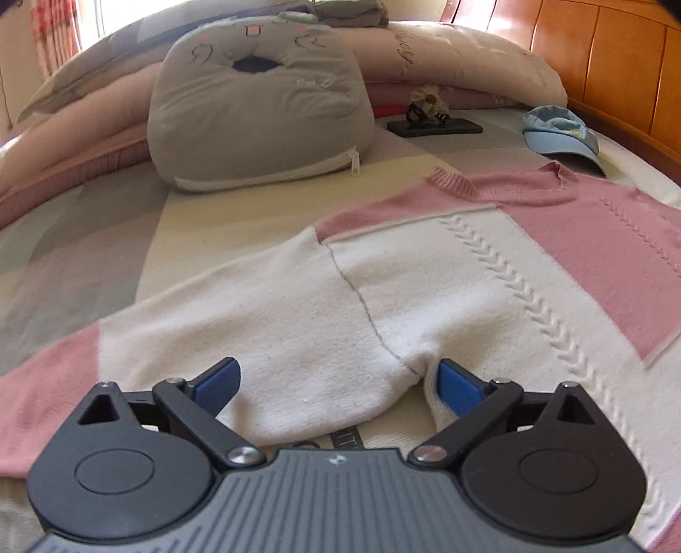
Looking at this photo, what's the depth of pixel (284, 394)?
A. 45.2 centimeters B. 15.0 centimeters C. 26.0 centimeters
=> B
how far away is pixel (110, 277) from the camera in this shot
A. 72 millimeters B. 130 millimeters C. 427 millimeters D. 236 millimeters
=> D
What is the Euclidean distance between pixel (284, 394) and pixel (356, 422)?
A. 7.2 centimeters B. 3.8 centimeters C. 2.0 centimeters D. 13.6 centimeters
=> B
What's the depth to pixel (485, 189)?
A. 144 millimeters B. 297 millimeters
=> B
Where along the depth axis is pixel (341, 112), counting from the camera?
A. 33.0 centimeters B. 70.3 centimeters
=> A
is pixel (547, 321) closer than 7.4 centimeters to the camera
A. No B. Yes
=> A
